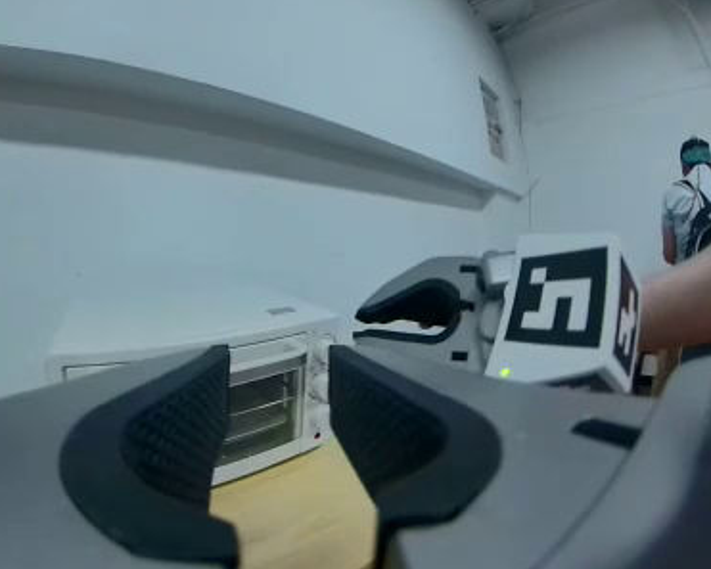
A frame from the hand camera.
Of the point at column 382, row 276 and the point at column 533, row 58, the one sitting further away is the point at column 533, row 58.
The distance separating the point at column 288, row 451 and the point at column 382, row 276 is roughly 0.900 meters.
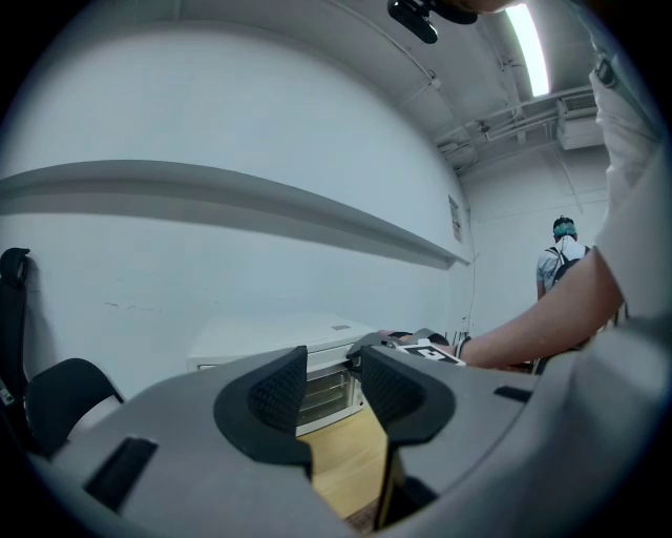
Of the point at column 286, row 207 and the point at column 466, row 150, the one sitting further away is the point at column 466, row 150.
The distance separating the point at column 429, row 223 and the point at column 466, row 150 is roughly 1.998 meters.
